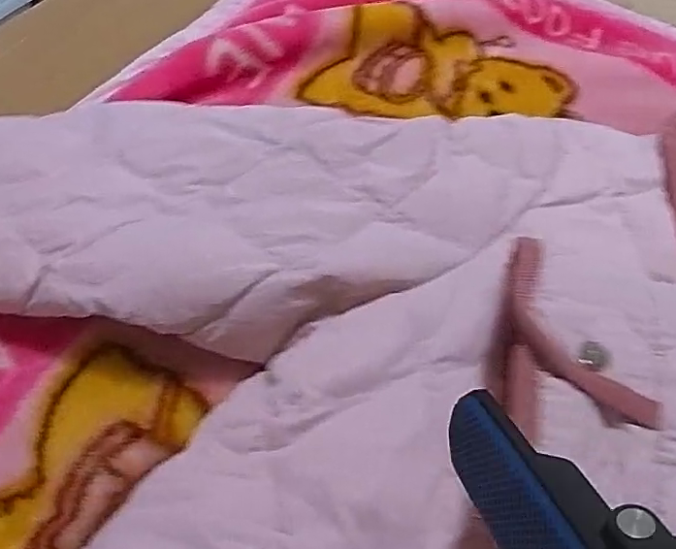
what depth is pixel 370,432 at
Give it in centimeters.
23.2
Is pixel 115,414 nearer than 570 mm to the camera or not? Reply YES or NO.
YES
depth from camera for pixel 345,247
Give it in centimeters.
28.3
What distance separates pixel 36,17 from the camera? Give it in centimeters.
57.1
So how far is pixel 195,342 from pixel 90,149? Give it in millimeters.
150
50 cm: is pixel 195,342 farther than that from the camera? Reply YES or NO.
NO
